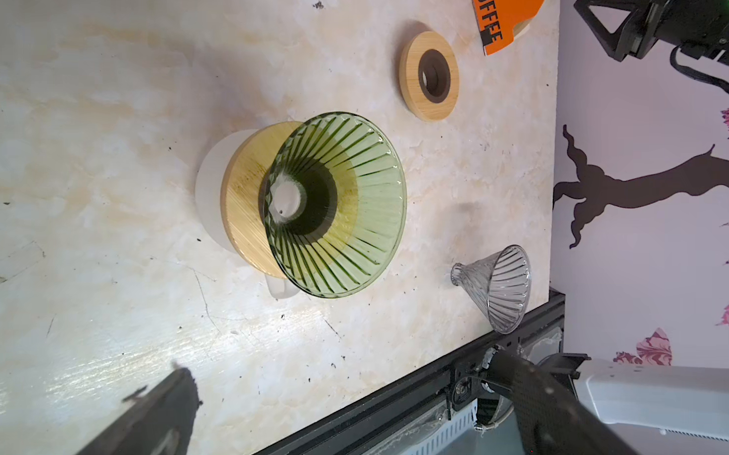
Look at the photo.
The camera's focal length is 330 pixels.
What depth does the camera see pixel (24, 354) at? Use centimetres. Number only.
22
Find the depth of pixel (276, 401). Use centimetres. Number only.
34
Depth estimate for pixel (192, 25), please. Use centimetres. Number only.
25
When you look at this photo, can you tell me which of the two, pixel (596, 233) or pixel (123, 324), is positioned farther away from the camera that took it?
pixel (596, 233)
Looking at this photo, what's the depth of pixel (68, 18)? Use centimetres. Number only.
20
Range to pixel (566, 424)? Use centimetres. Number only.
8
